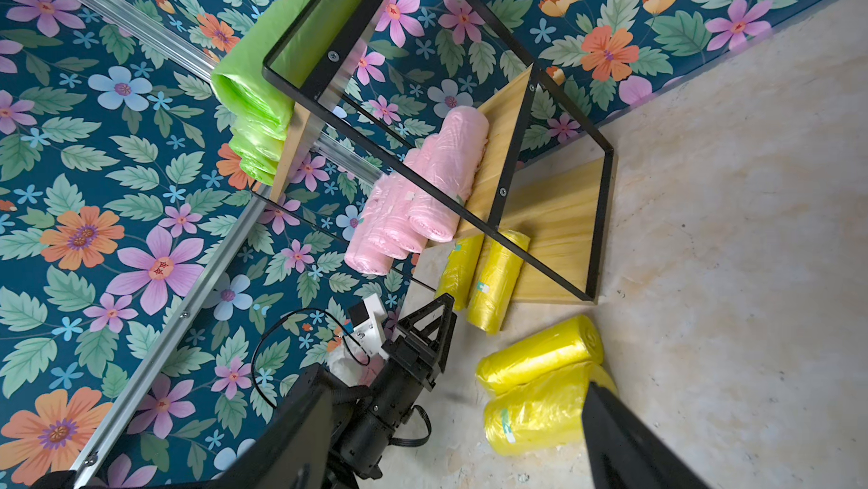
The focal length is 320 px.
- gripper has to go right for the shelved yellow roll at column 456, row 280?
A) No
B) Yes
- B)
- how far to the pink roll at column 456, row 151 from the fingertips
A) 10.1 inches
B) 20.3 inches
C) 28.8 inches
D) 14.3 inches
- A)
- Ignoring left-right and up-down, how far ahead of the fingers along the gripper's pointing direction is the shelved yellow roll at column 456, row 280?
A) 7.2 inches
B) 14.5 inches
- B)
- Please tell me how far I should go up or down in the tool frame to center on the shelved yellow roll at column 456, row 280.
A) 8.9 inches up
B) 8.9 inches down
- B)
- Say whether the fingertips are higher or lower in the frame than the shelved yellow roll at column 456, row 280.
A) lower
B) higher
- A)
